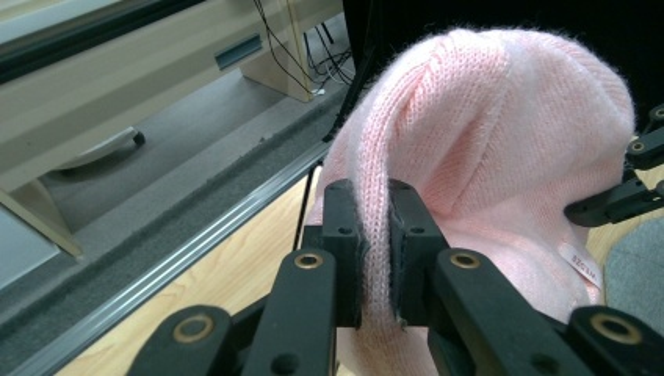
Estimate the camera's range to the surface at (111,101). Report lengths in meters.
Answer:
1.077 meters
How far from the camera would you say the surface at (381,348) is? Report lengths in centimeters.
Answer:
9.2 centimeters
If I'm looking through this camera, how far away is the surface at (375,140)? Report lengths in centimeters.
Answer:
9.8 centimeters
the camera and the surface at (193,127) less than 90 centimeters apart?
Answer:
no
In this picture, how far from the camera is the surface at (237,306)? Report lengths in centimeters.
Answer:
34.2 centimeters
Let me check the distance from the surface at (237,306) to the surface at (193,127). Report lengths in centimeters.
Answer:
148.2 centimeters
